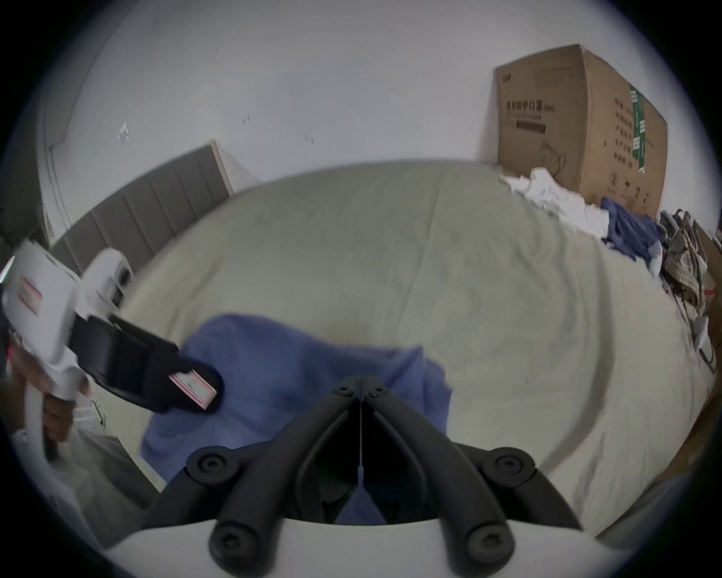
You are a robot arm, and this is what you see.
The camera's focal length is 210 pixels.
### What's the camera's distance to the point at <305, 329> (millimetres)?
228 mm

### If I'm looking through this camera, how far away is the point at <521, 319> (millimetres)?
189 mm

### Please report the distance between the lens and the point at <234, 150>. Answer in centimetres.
92.7 cm

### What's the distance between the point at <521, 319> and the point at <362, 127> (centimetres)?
102.1 cm

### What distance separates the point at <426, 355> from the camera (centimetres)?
18.5 cm

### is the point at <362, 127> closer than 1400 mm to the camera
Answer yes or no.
Yes

